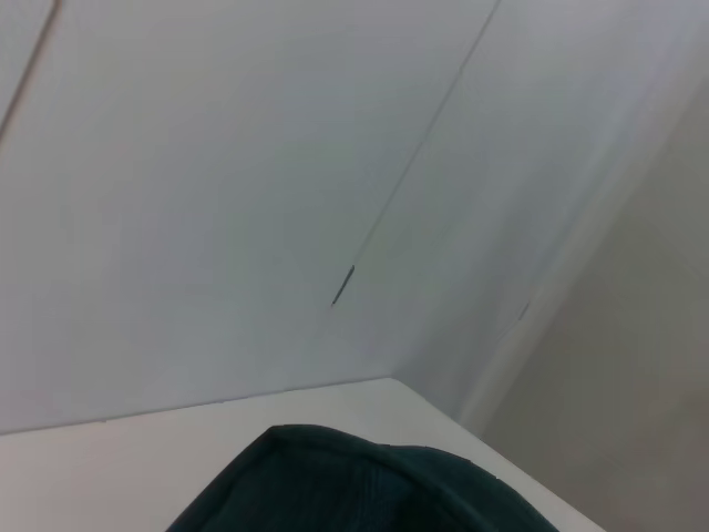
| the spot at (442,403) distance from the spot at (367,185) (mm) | 668 |
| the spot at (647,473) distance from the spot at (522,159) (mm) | 958 |
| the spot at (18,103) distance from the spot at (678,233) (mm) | 1446 |
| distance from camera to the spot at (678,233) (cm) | 146.3 |
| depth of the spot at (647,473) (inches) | 57.1 |
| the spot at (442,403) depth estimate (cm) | 114.1 |
